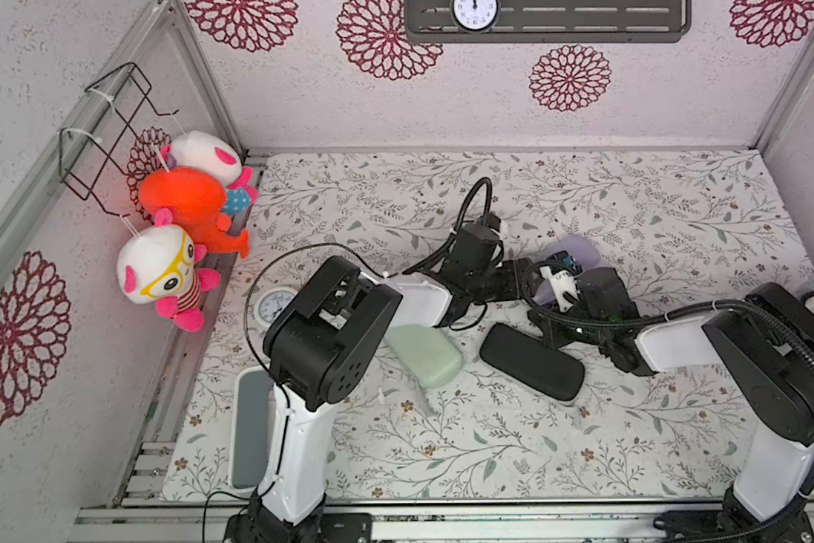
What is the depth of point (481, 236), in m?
0.812
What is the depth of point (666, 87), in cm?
116.5
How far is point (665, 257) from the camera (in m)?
1.067
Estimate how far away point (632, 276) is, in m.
1.038
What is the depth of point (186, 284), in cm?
86.5
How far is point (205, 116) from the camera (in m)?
1.157
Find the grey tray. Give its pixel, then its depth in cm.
(251, 394), 84.2 cm
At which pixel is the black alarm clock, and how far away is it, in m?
(476, 7), 0.920 m
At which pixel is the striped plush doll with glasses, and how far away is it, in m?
(157, 264), 0.813 m
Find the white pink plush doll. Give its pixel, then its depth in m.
(196, 150), 0.961 m
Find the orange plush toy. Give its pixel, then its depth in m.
(179, 195), 0.916 m
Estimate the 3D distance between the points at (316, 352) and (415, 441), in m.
0.385
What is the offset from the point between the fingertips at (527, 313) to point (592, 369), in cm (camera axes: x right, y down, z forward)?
10.3, 8.2, -5.4
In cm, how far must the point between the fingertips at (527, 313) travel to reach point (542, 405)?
16.0
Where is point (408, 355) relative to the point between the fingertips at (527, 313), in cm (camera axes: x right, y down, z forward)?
-20.3, 5.6, -6.5
